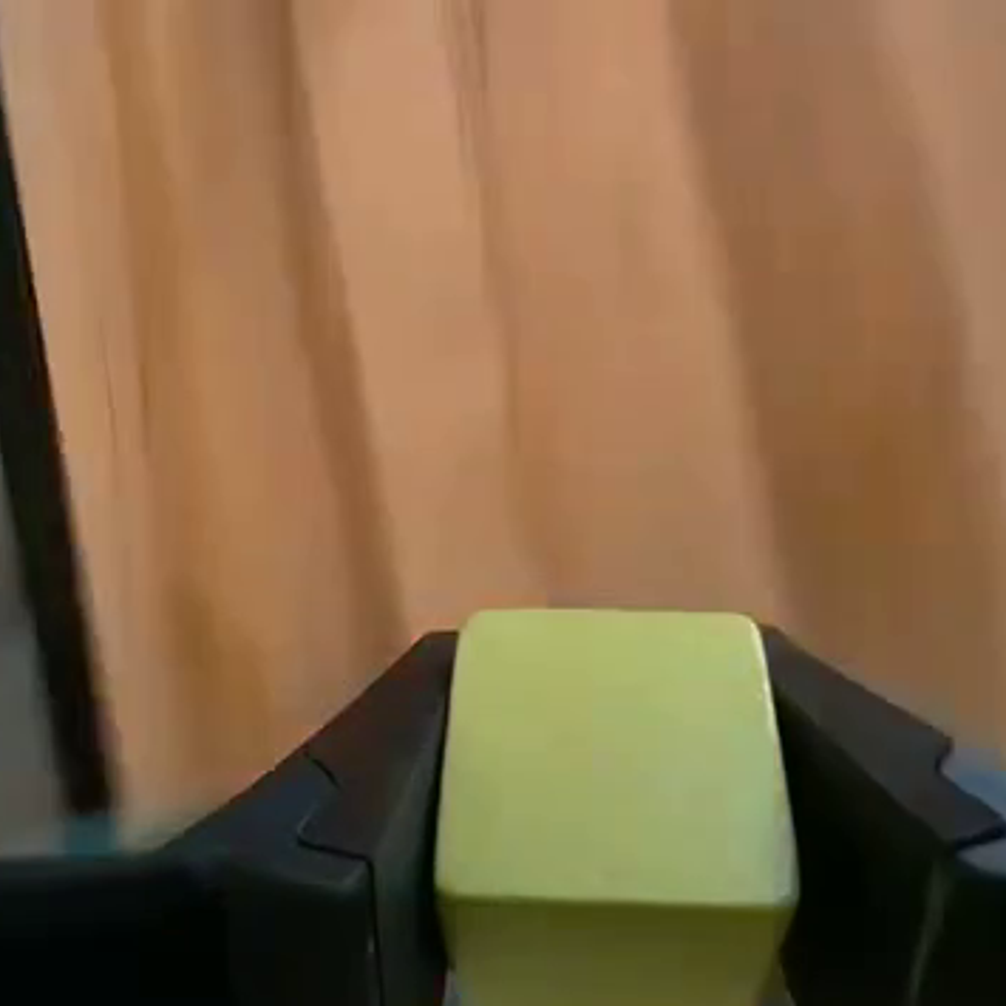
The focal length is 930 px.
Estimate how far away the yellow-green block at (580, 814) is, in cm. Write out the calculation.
Physical span ≈ 2.9 cm
Edge pixels: (440, 814), (789, 814)
Span in pixels = 789 - 440 = 349 px
Depth = focal length * physical span / span in pixels = 930 * 2.9 / 349 = 7.7 cm
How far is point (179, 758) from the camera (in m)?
0.249
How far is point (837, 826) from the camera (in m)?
0.073
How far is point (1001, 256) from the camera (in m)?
0.185
